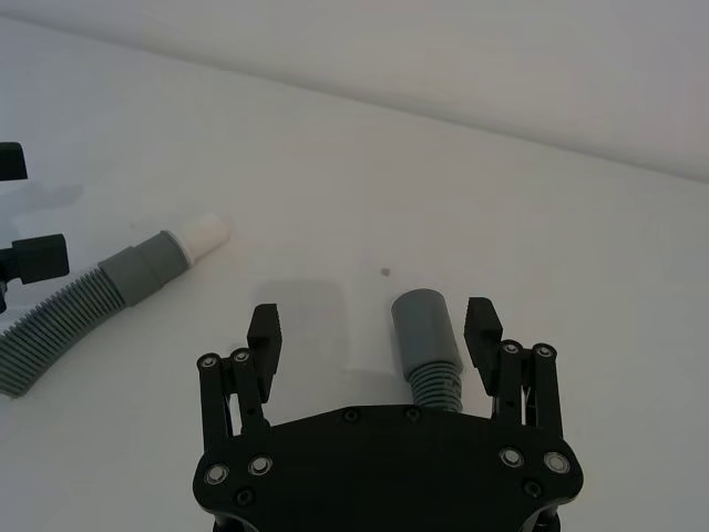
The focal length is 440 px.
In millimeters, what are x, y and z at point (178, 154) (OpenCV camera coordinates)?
(-115, -72, 281)

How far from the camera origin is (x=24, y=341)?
18.7 cm

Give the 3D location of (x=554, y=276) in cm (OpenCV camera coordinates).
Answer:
(10.5, 0.6, 23.1)

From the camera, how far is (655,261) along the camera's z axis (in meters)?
0.239

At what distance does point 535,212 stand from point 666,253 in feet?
0.242

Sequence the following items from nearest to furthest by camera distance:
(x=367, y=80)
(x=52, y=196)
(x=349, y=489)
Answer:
(x=349, y=489) → (x=52, y=196) → (x=367, y=80)

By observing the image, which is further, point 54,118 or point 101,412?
point 54,118

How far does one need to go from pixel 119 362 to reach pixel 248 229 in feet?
0.305

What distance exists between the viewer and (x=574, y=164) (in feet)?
0.935

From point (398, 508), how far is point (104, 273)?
0.589ft

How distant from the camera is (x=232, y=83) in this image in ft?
1.099

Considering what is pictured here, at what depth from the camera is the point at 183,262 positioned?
22.4 centimetres

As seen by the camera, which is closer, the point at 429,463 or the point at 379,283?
the point at 429,463

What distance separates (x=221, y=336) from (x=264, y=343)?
5.8 centimetres

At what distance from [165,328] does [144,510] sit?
0.077 meters

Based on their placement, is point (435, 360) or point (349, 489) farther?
point (435, 360)

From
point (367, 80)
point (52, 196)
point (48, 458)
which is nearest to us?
point (48, 458)

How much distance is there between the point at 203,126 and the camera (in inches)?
11.79

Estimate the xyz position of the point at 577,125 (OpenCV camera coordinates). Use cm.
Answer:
(15.4, -9.7, 30.1)

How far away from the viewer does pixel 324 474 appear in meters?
0.099

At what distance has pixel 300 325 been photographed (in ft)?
0.690

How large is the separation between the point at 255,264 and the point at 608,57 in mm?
247

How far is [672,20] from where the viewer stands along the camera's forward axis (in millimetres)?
241
